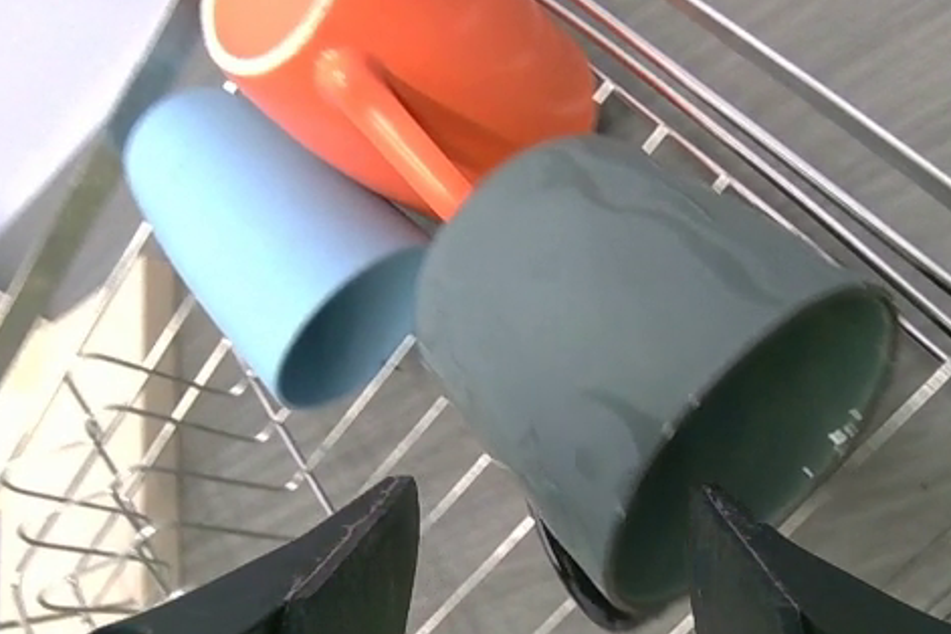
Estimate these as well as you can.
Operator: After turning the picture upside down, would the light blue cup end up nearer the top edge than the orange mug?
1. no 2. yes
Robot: 2.
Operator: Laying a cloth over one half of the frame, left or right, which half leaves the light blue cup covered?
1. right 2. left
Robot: 2.
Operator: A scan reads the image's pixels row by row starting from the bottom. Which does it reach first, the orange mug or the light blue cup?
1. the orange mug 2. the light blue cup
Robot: 2.
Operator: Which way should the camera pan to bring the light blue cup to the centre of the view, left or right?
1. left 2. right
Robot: 1.
